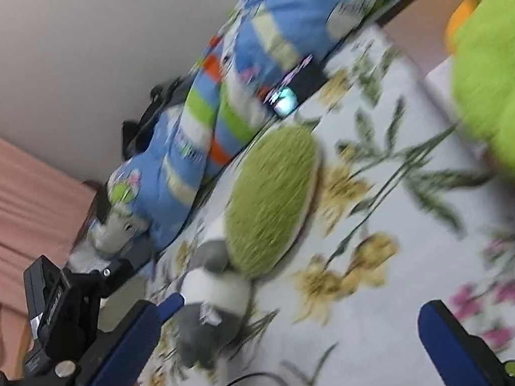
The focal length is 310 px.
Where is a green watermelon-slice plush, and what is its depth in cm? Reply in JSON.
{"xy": [274, 199], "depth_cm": 40.3}
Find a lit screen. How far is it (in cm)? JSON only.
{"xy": [289, 96], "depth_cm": 64.4}
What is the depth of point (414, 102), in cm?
37.6
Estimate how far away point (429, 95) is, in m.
0.36
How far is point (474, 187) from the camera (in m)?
0.26
